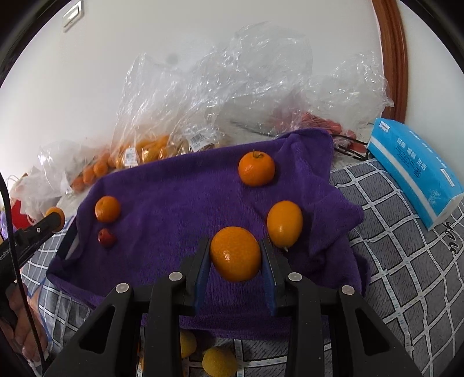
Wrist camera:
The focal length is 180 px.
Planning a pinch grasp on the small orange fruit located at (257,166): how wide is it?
4.2 cm

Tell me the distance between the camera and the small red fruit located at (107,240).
17.2 cm

